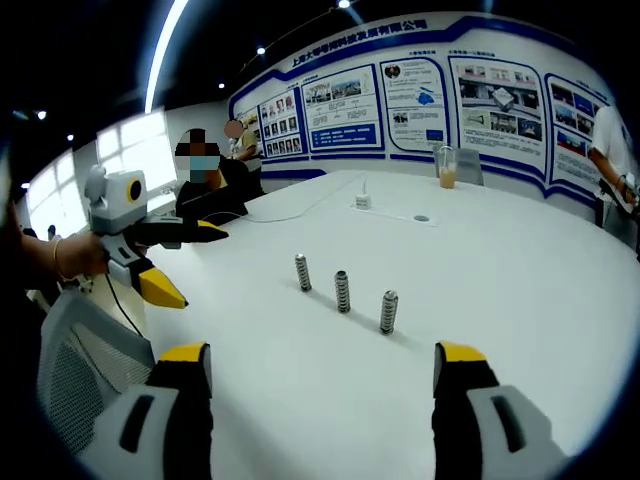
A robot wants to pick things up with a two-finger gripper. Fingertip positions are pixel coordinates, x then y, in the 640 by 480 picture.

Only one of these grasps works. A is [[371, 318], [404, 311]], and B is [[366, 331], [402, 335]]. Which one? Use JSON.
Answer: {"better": "A", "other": "misses"}

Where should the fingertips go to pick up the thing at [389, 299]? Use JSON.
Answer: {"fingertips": [[372, 312], [405, 317]]}

